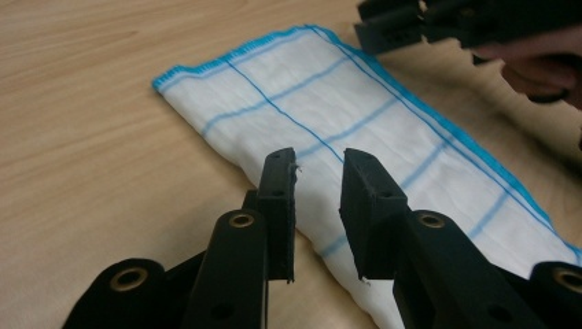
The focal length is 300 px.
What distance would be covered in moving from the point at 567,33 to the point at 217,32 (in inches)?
8.41

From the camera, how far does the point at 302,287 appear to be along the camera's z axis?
5.28 inches

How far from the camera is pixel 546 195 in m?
0.204

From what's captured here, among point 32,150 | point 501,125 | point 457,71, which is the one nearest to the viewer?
point 32,150

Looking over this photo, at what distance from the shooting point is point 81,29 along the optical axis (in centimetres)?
19.1

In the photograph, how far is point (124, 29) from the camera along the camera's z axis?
200 millimetres

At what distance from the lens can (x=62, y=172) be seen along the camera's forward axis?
138mm

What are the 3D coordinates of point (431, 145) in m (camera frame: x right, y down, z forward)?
(0.095, -0.012, 0.197)

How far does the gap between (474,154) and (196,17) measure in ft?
0.727

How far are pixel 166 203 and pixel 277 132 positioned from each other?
0.072 metres

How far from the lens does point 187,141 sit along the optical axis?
16.2 centimetres

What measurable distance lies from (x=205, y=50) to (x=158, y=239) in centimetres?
13.6

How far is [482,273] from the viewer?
53 mm

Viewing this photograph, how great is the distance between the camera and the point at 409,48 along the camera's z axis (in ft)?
0.885

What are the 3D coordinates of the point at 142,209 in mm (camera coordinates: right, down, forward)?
(-68, 21, 137)

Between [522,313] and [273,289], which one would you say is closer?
[522,313]

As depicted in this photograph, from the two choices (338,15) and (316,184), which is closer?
(316,184)

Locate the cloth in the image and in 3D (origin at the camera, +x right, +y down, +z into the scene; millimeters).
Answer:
[330,117], at (26, -31, 194)
